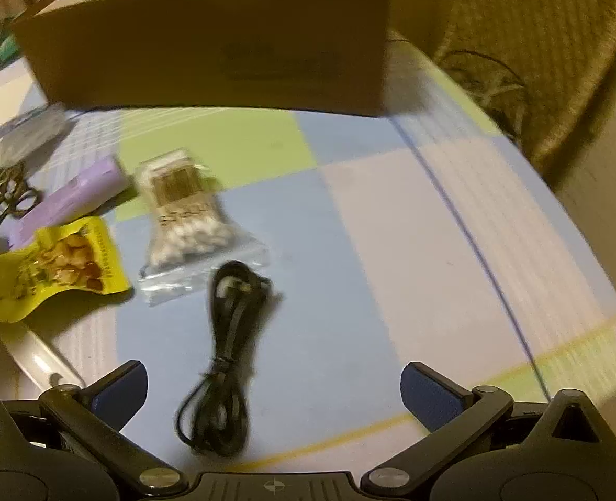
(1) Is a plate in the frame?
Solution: Nope
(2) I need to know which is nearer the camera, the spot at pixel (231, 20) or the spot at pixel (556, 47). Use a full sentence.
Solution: Looking at the spot at pixel (231, 20) and the spot at pixel (556, 47), the camera sits closer to the spot at pixel (231, 20).
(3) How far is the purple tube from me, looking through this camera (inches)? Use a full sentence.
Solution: The distance between the lens and the purple tube is 9.6 in.
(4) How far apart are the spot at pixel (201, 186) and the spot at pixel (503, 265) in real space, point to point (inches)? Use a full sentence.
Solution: The distance from the spot at pixel (201, 186) to the spot at pixel (503, 265) is 7.8 in.
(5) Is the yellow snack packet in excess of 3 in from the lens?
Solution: Yep
